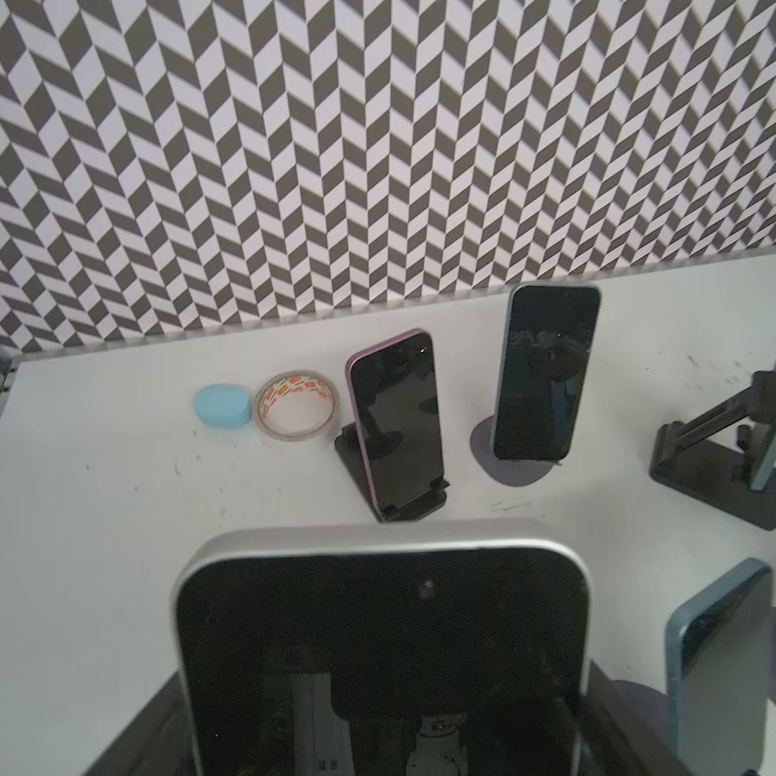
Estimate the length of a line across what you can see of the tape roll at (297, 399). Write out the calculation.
Physical size ~ 9.2 cm
Edges: (253, 406), (337, 406)
Size in pixels = 337 - 253 = 84 px
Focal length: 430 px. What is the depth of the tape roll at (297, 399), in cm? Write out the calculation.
Distance from the camera = focal length * physical size / size in pixels = 430 * 9.2 / 84 = 47.1 cm
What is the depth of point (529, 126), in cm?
48.1
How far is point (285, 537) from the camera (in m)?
0.08
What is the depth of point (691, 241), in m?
0.63
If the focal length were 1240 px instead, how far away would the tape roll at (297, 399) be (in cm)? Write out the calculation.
Distance from the camera = focal length * physical size / size in pixels = 1240 * 9.2 / 84 = 135.8 cm
